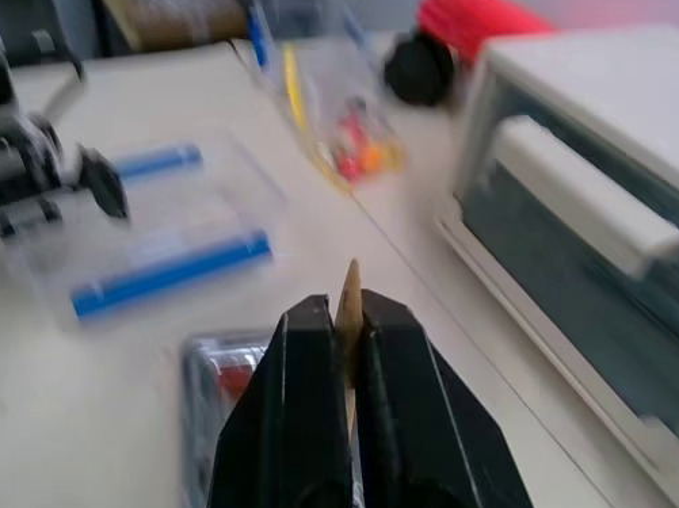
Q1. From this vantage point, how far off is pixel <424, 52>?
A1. approx. 67.9 centimetres

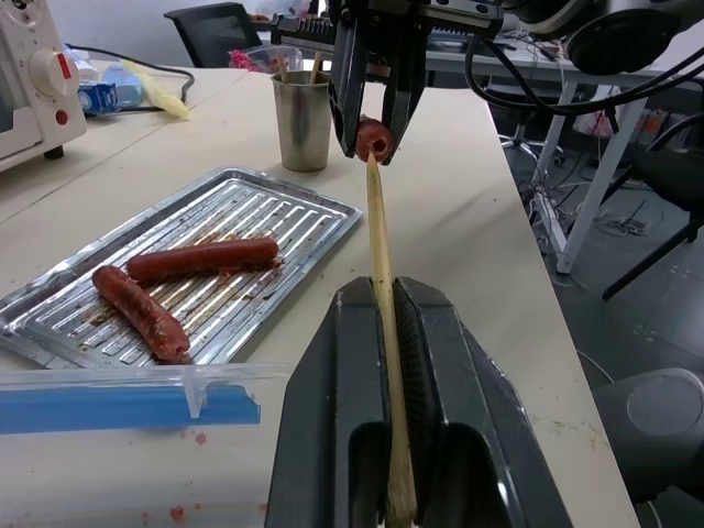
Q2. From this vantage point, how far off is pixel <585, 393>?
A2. approx. 21.5 centimetres

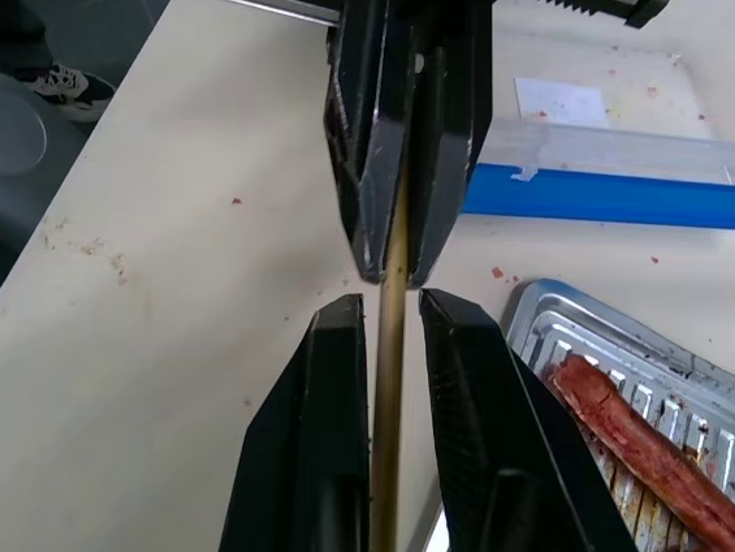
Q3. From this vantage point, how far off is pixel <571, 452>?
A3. approx. 6.3 centimetres

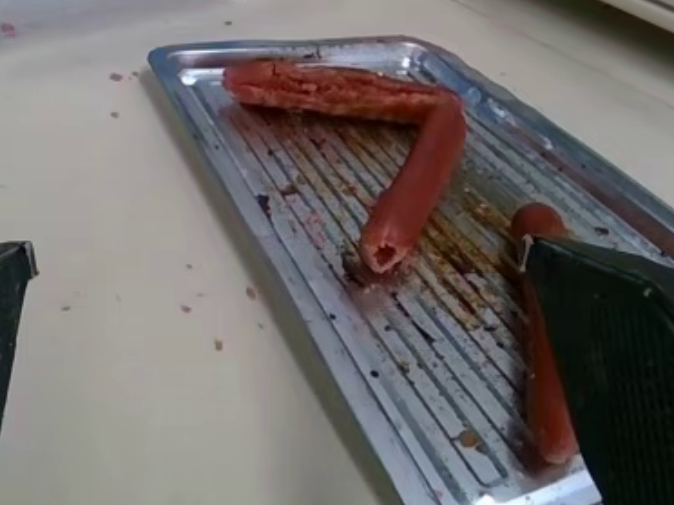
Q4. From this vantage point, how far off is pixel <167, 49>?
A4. approx. 27.9 centimetres

